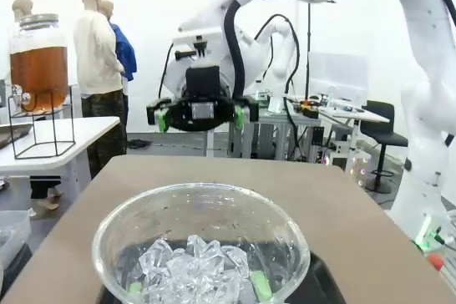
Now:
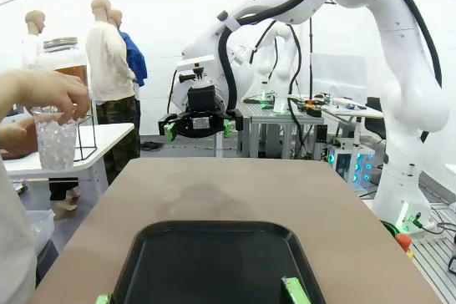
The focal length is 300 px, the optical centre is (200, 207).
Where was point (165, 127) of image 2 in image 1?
[156, 114]
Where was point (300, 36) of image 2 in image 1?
[298, 34]
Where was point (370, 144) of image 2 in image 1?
[365, 148]
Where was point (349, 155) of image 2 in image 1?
[345, 159]
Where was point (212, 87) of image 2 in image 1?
[216, 67]
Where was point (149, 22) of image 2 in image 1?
[141, 16]
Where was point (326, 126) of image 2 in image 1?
[322, 128]
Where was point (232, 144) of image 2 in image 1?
[222, 145]
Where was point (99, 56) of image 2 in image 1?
[87, 46]
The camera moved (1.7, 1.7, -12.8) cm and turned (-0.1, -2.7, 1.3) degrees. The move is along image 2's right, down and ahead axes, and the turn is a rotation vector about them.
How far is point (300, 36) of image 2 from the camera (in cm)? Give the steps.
In image 1: (298, 34)
Lens distortion: too large to triangulate
Estimated depth ≈ 245.4 cm
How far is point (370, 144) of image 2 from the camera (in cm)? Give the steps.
In image 1: (365, 148)
Lens distortion: too large to triangulate
Estimated depth ≈ 299.9 cm
